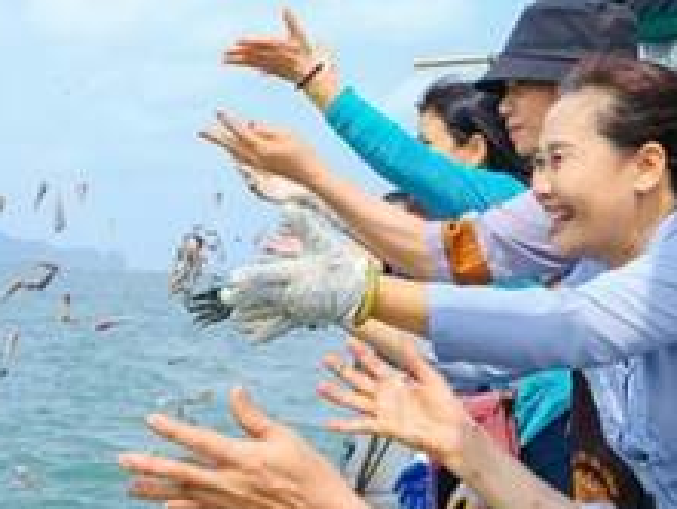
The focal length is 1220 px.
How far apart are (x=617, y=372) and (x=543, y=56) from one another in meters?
1.00

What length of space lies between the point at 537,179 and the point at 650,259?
18.8 inches

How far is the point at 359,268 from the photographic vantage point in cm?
267

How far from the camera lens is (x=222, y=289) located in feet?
9.09

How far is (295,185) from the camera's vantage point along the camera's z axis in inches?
147

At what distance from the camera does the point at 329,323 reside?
2.68 meters

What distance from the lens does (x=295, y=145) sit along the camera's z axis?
11.5ft

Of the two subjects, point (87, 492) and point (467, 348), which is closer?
point (467, 348)

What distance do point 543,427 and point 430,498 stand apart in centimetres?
113

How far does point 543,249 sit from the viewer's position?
11.4 feet

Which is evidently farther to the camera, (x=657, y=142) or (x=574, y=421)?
(x=574, y=421)

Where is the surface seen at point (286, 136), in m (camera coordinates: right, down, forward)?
(-0.15, -0.33, 3.51)

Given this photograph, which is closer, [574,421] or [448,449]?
[448,449]

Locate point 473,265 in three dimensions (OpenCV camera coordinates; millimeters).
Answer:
(361, 34, 3462)

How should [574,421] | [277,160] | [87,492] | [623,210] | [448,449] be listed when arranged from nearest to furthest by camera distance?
[448,449], [623,210], [277,160], [574,421], [87,492]

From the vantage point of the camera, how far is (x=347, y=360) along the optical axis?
8.17ft

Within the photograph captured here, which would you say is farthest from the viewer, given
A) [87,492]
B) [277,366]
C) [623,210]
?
[277,366]

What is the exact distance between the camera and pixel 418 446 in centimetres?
230

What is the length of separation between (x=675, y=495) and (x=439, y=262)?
3.07 ft

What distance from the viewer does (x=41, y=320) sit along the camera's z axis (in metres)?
66.1

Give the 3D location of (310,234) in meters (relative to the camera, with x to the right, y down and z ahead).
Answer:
(-0.07, -0.05, 3.10)

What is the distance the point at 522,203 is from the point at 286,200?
27.4 inches

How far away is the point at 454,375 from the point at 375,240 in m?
0.61
